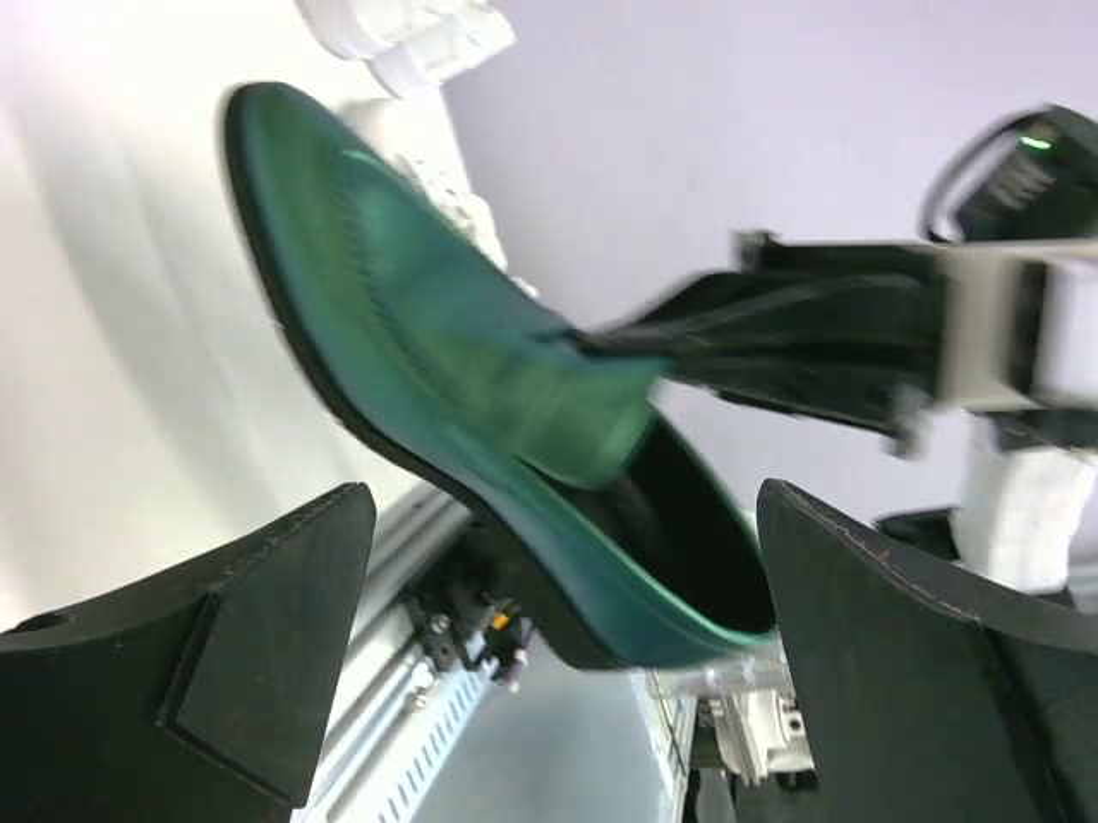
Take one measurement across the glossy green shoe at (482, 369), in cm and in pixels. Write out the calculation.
True span: about 27.1 cm
Edge pixels: (231, 100), (740, 646)
Span in the image = sqrt((740 - 231)^2 + (646 - 100)^2) = 746 px
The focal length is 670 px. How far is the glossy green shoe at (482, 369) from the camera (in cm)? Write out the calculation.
Distance from the camera = focal length * true span / span in the image = 670 * 27.1 / 746 = 24.3 cm
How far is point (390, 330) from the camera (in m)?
0.236
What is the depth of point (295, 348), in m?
0.239
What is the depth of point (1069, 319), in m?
0.204
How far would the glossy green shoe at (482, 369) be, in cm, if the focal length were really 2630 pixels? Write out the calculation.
Distance from the camera = focal length * true span / span in the image = 2630 * 27.1 / 746 = 95.5 cm
